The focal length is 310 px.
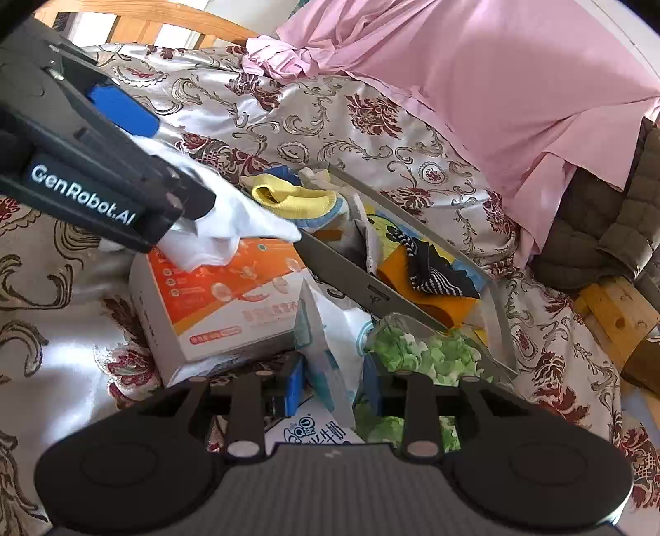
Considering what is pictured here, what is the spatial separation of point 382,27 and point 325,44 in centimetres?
20.7

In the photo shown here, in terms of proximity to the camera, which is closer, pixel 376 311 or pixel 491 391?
pixel 491 391

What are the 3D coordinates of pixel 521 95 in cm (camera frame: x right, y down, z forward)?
(63.8, -65.2, 74.2)

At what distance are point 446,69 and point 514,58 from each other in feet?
0.91

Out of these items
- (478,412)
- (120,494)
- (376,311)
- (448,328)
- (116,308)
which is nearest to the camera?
(120,494)

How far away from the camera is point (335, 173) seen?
49.0cm

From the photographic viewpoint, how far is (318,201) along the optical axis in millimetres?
263

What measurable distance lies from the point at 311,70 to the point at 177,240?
33.40 inches

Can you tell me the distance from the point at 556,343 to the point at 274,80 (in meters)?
0.75

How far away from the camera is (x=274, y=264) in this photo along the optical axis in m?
0.22

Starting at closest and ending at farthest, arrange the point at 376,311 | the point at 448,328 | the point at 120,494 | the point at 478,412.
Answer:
the point at 120,494 → the point at 478,412 → the point at 448,328 → the point at 376,311

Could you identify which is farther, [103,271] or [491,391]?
[103,271]

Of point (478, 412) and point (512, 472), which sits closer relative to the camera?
point (512, 472)

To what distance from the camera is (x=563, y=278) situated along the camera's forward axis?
23.55 inches

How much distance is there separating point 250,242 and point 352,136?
441 mm

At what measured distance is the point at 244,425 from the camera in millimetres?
64

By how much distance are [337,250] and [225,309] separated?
138 mm

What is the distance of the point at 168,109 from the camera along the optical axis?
0.911ft

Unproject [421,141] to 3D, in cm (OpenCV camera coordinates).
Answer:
(20.3, -33.7, 63.4)

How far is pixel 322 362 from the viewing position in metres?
0.14

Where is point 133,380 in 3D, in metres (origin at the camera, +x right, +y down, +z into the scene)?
(-0.111, 0.052, 0.137)

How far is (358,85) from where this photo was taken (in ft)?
2.18

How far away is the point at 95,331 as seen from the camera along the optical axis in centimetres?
12.8
